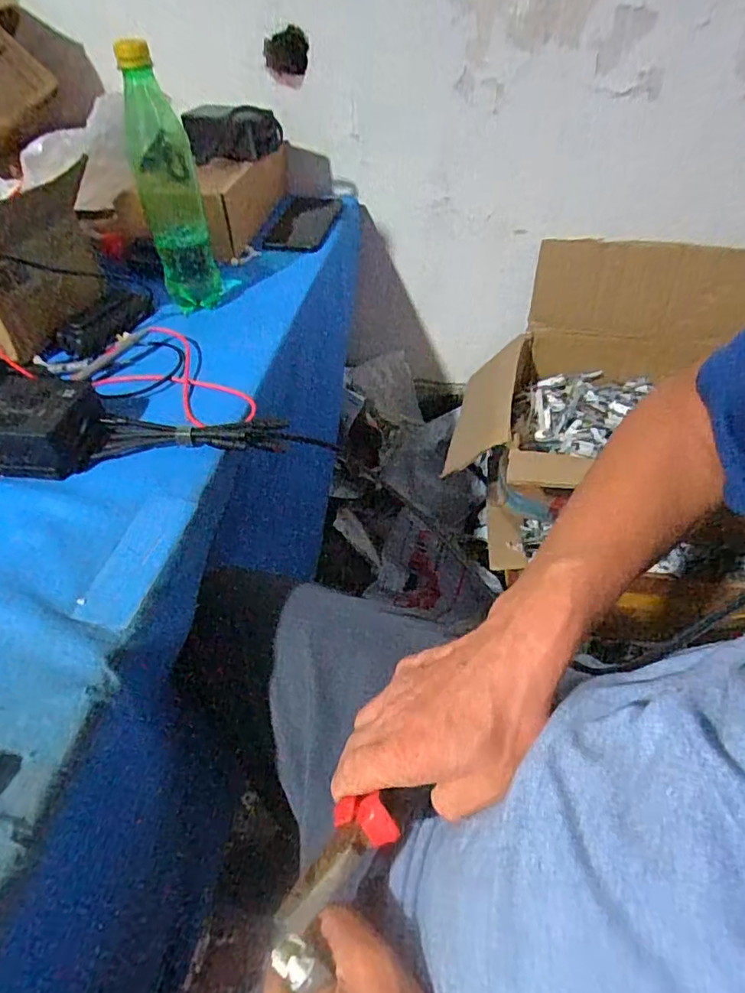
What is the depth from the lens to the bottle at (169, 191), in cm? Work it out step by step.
Opposite edges: (131, 39), (199, 310)
Real span across the view ~ 29.1 cm
Span in the image = sqrt((199 - 131)**2 + (310 - 39)**2) = 279 px
Focal length ~ 560 px
Depth = focal length * real span / span in the image = 560 * 29.1 / 279 = 58.4 cm
